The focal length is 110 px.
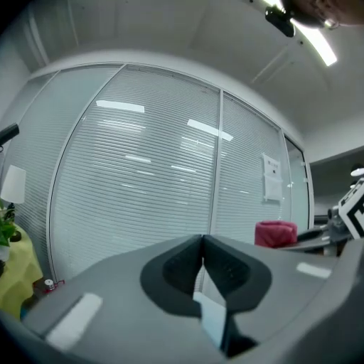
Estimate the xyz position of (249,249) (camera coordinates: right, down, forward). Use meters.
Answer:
(0.047, 0.050, 0.061)

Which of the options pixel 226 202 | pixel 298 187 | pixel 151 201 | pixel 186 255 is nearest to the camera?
pixel 186 255

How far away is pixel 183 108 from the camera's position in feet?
2.785

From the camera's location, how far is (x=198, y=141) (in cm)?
81.9

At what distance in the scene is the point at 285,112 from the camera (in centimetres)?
143.3

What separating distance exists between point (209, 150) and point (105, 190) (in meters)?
0.804

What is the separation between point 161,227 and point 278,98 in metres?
3.259

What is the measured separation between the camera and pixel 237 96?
1045 millimetres

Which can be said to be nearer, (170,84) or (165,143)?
(165,143)

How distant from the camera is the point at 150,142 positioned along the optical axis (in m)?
0.737

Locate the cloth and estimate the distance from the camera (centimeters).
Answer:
(276,234), 12.5 centimeters

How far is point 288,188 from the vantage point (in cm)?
104.2

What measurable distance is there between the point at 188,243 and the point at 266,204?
1.189 m

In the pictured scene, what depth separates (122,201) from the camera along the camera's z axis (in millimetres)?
639

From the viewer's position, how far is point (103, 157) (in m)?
0.652

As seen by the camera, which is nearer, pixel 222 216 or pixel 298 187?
pixel 222 216

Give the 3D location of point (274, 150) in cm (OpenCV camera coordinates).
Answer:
(120.4, -42.9, 107.8)

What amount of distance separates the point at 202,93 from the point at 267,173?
44.75 inches
